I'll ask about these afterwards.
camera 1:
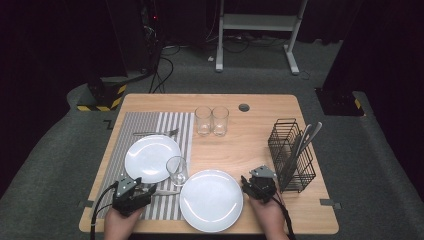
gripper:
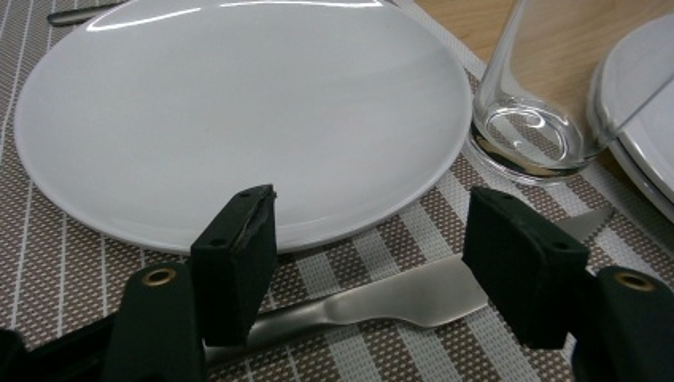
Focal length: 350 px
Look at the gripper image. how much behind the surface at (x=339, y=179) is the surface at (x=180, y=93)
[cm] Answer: 3.2 cm
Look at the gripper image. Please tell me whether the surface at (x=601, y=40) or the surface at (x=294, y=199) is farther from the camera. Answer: The surface at (x=294, y=199)
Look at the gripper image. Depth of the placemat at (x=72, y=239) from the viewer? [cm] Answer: 14.5 cm
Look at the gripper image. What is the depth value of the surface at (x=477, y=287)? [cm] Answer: 13.4 cm
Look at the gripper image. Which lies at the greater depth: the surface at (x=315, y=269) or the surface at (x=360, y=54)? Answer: The surface at (x=360, y=54)
